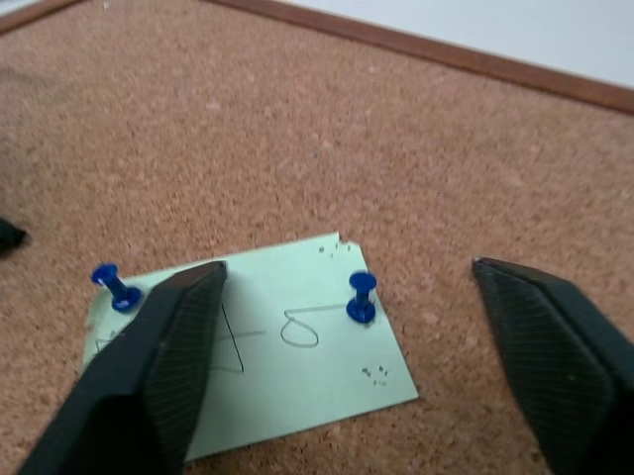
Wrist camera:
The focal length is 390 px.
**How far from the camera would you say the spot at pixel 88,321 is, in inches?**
The spot at pixel 88,321 sits about 4 inches away.

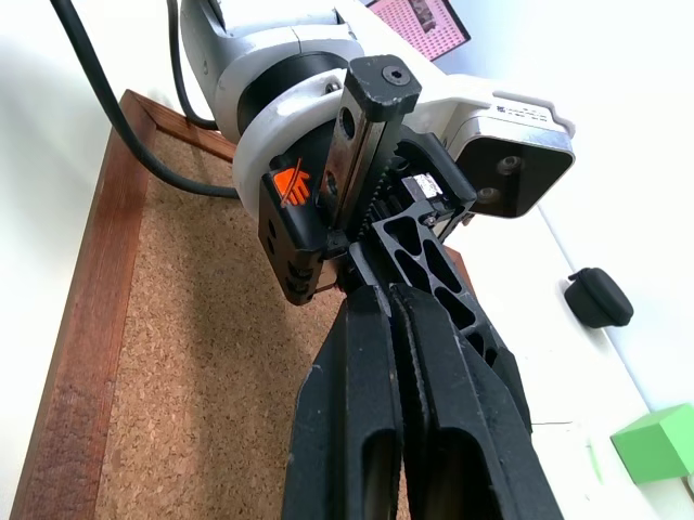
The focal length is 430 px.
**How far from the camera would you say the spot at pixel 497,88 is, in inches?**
The spot at pixel 497,88 sits about 6 inches away.

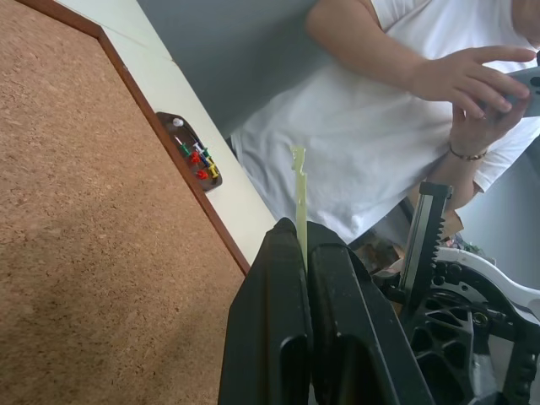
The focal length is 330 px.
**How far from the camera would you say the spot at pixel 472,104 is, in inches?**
The spot at pixel 472,104 sits about 17 inches away.

